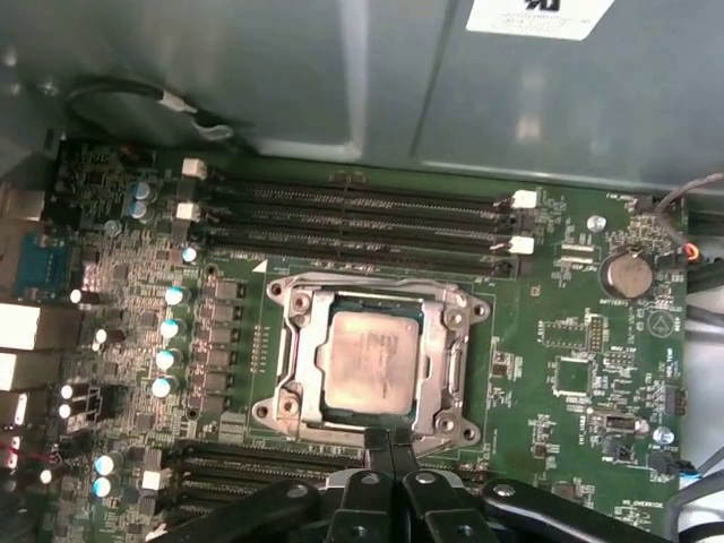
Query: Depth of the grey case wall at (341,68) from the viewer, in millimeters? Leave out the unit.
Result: 142
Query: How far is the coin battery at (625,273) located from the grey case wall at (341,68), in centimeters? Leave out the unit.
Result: 15.5
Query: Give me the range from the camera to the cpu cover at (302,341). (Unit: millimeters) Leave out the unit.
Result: 201
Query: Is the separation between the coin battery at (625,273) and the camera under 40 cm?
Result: Yes
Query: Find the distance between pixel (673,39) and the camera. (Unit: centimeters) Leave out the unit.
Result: 10.9
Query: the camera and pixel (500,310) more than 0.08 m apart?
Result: Yes
